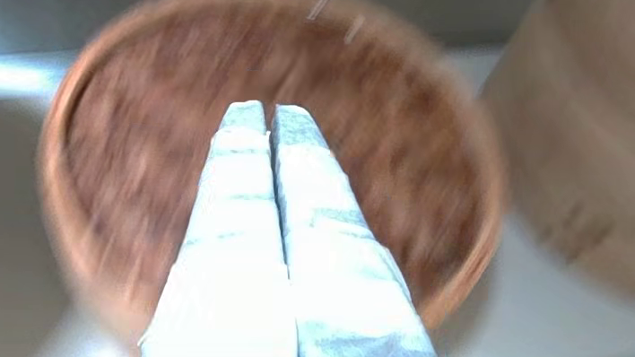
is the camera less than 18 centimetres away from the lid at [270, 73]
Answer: No.
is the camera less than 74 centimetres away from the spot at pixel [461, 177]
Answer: Yes.
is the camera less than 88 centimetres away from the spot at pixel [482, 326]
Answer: Yes.
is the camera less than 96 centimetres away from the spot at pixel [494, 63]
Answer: Yes.
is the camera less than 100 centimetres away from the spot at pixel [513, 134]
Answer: Yes.
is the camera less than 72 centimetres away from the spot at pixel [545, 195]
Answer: Yes.
